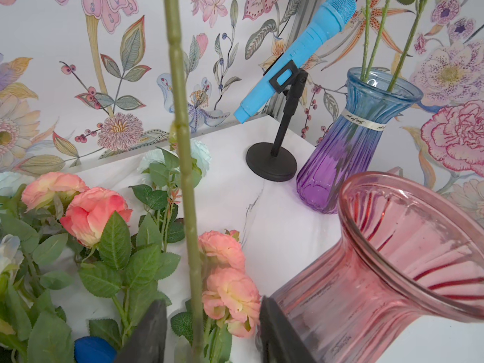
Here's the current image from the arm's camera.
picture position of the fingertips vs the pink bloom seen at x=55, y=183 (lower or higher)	lower
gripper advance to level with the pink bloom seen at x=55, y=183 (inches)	8.4
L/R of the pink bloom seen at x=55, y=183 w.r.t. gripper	left
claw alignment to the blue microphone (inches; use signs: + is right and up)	6.9, 5.0
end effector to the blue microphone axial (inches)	13.8
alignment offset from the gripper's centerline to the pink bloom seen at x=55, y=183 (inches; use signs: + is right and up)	-8.1, -2.4
